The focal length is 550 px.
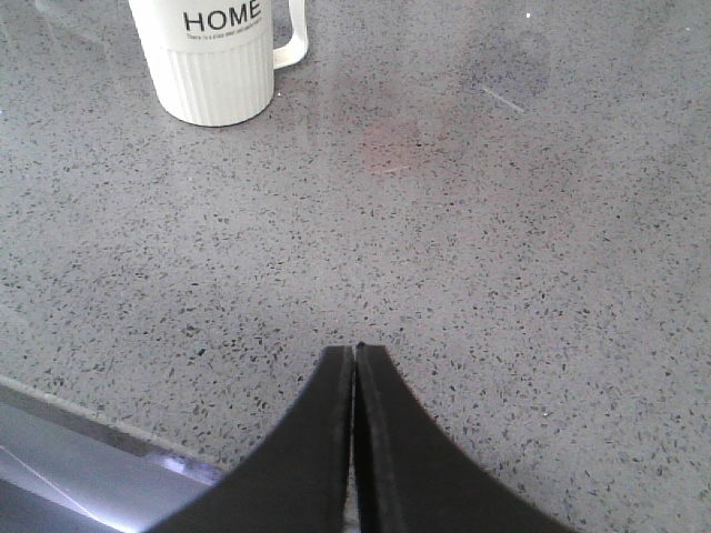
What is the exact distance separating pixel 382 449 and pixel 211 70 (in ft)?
0.95

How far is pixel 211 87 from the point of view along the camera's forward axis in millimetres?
326

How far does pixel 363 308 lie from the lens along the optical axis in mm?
273

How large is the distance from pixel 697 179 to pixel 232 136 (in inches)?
11.54

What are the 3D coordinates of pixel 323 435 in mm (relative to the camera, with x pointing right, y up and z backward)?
(-4, -26, -78)

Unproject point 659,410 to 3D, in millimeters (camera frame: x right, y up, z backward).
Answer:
(138, -70, -248)

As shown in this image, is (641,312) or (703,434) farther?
(641,312)

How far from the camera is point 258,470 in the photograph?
0.07m

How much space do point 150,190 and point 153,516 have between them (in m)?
0.17

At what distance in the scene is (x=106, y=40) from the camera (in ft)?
1.30

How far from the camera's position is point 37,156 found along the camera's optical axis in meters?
0.32

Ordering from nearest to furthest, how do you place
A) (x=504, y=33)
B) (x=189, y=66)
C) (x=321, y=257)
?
(x=321, y=257), (x=189, y=66), (x=504, y=33)

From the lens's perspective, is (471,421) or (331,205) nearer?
(471,421)

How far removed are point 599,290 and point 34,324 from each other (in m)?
0.28

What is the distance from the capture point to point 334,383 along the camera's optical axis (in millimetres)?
94

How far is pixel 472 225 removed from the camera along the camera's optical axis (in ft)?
1.02

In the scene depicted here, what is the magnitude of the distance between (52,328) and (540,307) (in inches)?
9.31

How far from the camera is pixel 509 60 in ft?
1.37

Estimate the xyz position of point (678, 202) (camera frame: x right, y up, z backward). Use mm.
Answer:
(196, 31, -333)

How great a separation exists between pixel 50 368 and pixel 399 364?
6.17 inches

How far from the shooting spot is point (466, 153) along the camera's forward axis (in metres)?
0.35

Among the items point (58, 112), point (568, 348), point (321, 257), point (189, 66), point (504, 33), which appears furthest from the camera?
point (504, 33)
